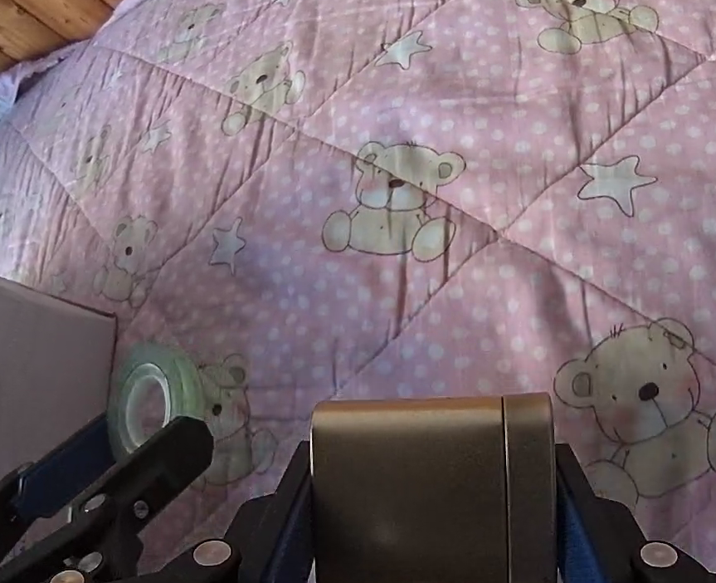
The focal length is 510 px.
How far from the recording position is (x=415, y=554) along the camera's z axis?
0.09 metres

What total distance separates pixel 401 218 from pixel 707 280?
118 millimetres

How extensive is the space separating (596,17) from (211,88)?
9.00 inches

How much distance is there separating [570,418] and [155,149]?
29.1 centimetres

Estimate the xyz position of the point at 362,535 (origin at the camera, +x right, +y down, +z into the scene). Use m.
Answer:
(0.000, 0.050, 0.097)

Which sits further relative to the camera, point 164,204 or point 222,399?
point 164,204

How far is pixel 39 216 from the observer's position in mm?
380

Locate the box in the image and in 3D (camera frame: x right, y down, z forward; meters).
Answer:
(5,386), at (-0.173, 0.042, 0.203)

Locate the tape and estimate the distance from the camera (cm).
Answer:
(155, 391), 17.2 cm

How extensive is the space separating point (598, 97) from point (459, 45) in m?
0.07

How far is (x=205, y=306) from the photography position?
0.24m

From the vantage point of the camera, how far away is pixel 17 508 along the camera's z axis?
137mm

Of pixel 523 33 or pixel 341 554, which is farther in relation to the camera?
pixel 523 33

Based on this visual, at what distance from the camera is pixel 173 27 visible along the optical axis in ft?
1.18

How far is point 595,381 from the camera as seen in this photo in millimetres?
149

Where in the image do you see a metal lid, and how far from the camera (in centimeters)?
(434, 506), 9.5 centimeters

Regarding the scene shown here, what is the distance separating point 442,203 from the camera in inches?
7.72

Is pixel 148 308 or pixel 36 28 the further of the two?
pixel 36 28

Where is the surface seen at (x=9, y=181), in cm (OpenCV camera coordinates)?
(-37.5, -12.0, 44.4)

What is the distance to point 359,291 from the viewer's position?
20.2cm
